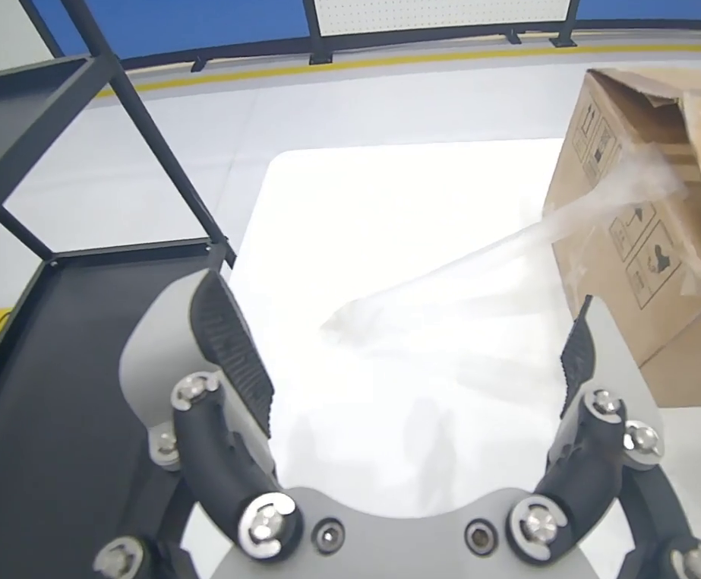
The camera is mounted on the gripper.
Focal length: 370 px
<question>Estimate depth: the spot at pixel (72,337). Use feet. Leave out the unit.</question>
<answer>2.2</answer>
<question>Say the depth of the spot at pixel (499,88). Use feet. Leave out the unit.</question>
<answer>5.6</answer>
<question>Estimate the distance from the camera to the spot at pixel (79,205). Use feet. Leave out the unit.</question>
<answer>4.9</answer>
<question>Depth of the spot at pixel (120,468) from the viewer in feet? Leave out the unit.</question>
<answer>1.7</answer>
